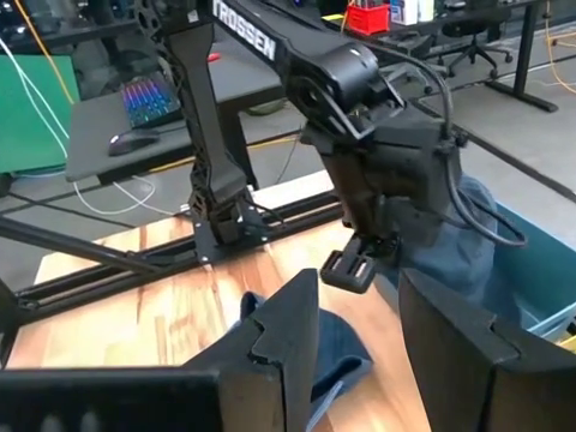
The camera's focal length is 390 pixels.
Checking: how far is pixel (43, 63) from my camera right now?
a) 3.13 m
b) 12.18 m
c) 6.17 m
a

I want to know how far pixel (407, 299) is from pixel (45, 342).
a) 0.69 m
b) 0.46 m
a

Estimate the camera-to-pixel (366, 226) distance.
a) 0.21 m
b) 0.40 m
b

